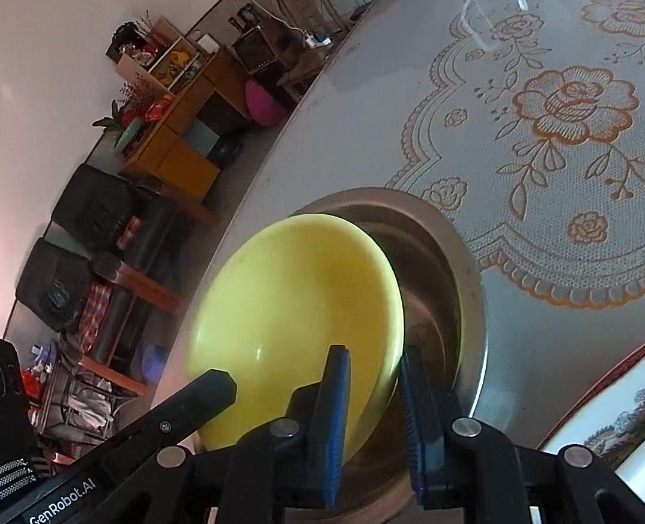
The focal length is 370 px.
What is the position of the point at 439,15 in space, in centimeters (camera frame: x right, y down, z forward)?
(13.5, -30.5, 36.5)

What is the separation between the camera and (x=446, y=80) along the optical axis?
0.938 ft

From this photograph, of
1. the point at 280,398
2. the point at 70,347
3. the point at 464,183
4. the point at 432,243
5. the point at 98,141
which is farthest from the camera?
the point at 98,141

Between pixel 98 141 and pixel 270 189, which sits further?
pixel 98 141

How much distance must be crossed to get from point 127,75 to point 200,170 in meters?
1.074

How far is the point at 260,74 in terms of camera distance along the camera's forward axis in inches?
94.94

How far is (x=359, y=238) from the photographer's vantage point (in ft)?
0.464

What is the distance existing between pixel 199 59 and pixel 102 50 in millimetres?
882

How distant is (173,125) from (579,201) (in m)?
2.725

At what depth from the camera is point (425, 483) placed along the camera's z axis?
65 millimetres

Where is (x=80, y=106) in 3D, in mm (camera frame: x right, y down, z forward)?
(-1954, -1187, 2262)

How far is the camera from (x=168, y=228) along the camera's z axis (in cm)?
244.6

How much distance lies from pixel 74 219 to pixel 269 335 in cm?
273.3

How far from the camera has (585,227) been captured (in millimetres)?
150

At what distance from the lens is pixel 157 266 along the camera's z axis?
8.326ft

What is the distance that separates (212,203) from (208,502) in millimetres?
2857

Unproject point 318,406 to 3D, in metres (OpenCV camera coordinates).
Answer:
(-0.002, 0.038, 0.092)

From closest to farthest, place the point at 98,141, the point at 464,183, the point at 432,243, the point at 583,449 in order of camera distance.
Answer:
the point at 583,449
the point at 432,243
the point at 464,183
the point at 98,141

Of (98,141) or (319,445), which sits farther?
(98,141)

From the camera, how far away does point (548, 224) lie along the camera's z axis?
16.6 centimetres

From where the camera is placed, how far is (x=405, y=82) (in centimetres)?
32.6

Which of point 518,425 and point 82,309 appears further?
point 82,309

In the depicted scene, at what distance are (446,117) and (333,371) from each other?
23.2cm
